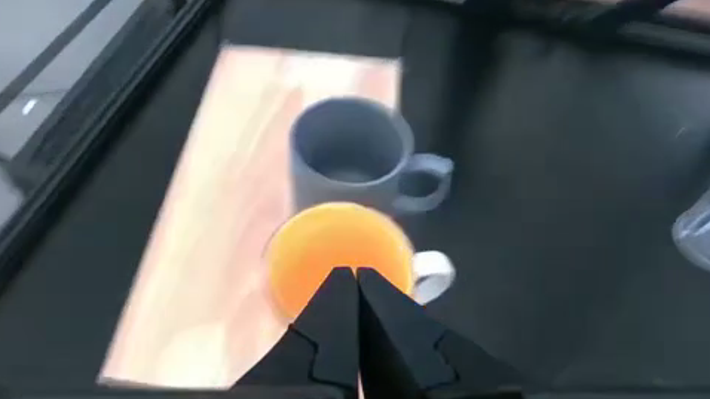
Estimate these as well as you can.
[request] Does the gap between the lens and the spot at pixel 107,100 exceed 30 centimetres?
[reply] yes
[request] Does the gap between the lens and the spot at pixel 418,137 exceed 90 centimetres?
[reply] no
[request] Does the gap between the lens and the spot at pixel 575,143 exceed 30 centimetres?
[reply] yes
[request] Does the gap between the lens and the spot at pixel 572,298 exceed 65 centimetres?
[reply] no
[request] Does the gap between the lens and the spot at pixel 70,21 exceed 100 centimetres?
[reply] yes
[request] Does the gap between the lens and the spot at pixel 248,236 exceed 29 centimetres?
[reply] yes
